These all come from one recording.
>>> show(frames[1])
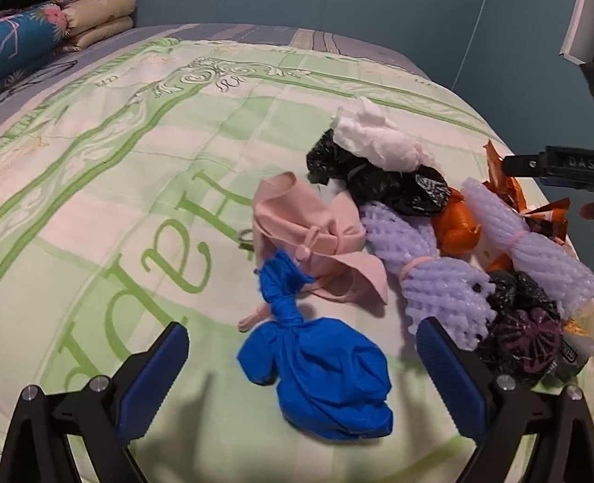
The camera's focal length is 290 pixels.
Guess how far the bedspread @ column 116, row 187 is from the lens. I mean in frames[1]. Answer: about 21.6 cm
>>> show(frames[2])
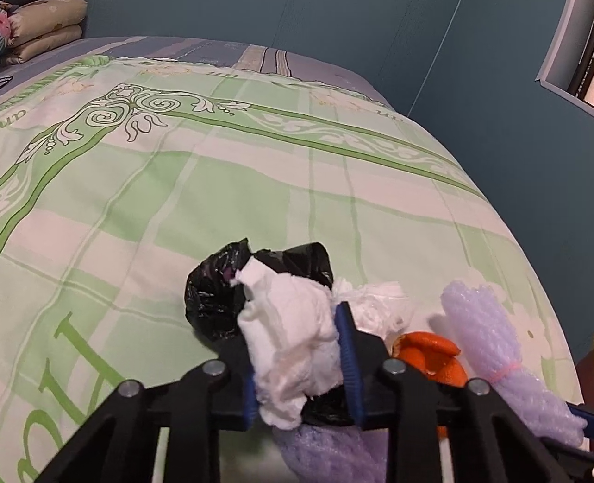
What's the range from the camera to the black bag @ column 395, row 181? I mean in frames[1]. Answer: about 20.6 cm
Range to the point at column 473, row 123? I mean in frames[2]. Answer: about 93.4 cm
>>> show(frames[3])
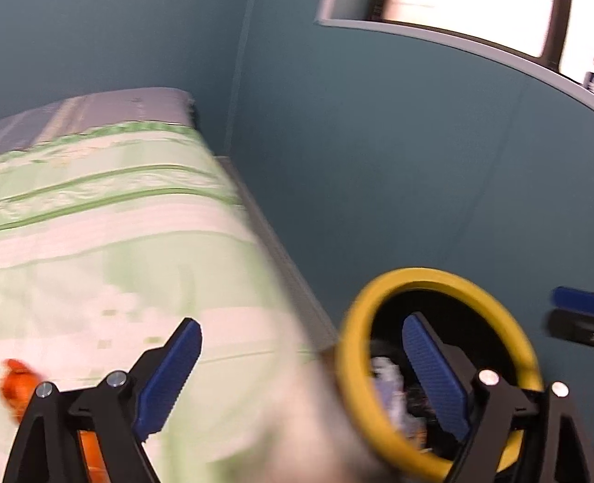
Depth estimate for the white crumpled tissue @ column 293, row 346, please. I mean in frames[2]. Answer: about 8.6 cm
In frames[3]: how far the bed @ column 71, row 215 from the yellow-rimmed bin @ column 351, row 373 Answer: about 43.3 cm
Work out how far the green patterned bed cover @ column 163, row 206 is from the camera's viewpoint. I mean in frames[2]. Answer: about 21.1 cm
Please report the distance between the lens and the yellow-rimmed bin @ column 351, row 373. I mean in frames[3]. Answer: about 22.3 cm
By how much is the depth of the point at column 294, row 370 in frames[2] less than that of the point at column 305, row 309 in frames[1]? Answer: 7.4 cm
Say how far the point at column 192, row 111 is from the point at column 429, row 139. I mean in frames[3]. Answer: about 140.5 cm
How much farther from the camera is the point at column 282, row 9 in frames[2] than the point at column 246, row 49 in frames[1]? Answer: 51.8 cm
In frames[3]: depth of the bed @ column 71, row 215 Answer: about 33.0 cm
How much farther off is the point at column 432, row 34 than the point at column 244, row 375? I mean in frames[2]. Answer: about 104.3 cm
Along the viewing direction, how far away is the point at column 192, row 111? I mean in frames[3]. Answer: about 144.4 cm
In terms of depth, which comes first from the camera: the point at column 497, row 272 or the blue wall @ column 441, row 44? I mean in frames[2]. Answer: the point at column 497, row 272
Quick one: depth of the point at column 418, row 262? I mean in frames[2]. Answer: about 24.3 cm
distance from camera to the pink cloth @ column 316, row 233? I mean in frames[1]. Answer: about 14.8 cm
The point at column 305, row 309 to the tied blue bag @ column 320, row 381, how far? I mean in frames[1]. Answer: about 6.3 cm
